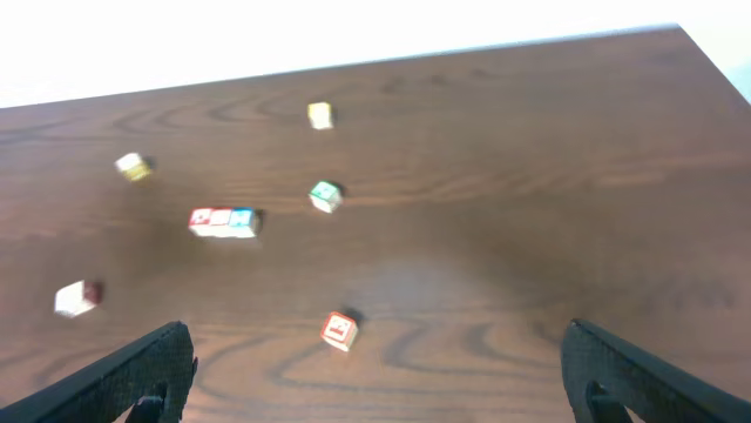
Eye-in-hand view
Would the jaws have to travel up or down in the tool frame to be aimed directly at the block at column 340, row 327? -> down
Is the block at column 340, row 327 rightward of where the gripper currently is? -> no
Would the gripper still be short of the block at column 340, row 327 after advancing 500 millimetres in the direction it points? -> no
